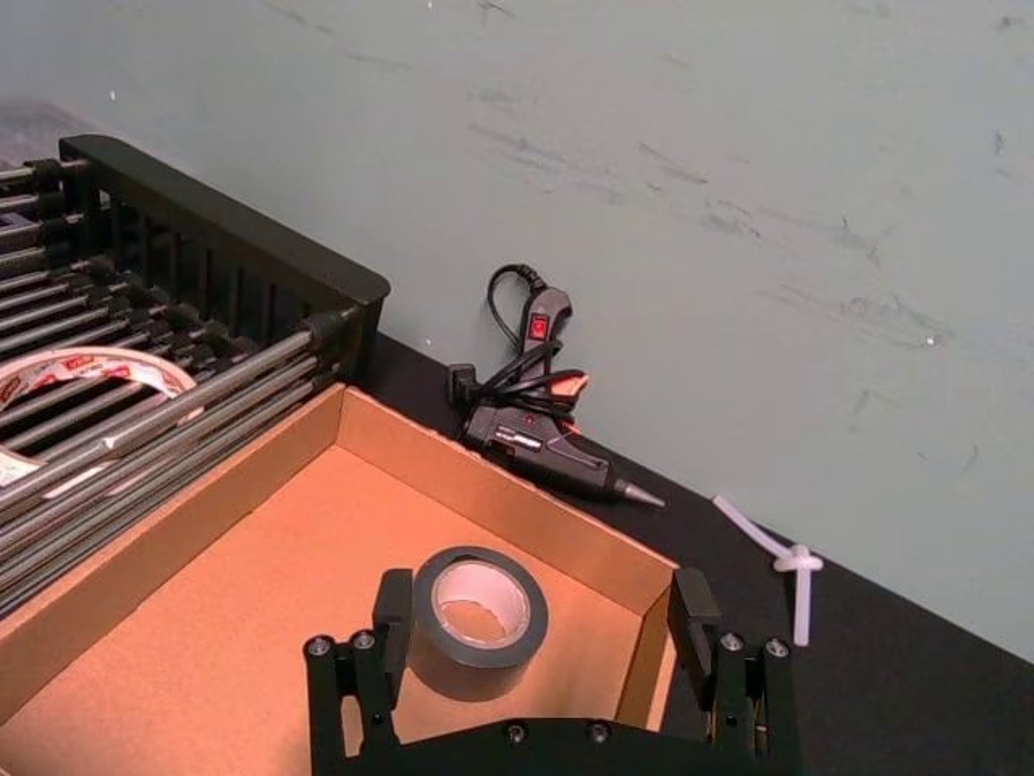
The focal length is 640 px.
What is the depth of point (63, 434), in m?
0.294
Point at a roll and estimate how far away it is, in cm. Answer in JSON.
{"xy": [479, 607], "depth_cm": 29.3}
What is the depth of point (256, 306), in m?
0.357
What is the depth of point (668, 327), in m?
0.366
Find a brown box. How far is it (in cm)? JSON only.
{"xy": [155, 662], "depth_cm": 23.3}
